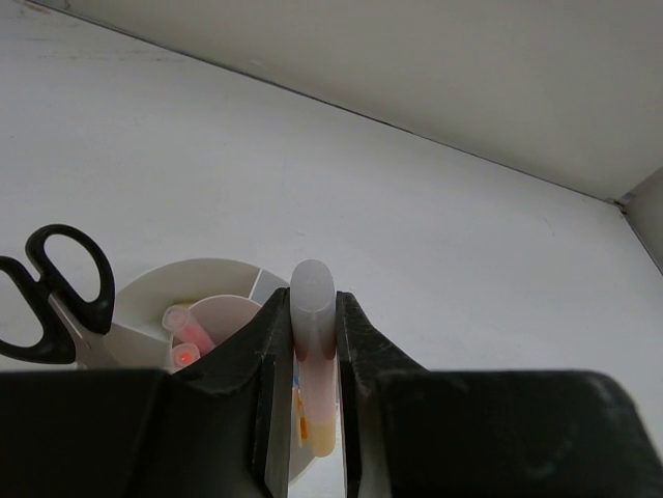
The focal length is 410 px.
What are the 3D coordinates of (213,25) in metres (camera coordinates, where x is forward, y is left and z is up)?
(0.553, 0.166, 0.315)

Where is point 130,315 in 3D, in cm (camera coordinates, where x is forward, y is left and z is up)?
(25.4, 12.9, -3.8)

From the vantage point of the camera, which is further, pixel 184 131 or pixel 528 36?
pixel 528 36

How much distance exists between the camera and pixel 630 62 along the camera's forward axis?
24.33 inches

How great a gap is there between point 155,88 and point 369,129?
30.5cm

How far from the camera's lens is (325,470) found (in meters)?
0.308

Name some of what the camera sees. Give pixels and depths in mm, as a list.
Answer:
- white tub [207,278]: 275 mm

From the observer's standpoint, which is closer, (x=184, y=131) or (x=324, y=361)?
(x=324, y=361)

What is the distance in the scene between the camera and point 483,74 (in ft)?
2.047

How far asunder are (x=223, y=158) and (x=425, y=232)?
268 mm

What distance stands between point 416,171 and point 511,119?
224 mm

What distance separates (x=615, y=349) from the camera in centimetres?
54.6

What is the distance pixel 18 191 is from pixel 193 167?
15.6 centimetres

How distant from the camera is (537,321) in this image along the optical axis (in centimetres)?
51.4

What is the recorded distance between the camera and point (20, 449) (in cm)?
3.0

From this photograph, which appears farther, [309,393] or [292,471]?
[292,471]

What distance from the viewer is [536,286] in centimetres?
55.8

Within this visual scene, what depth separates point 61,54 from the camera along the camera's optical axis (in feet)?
1.503
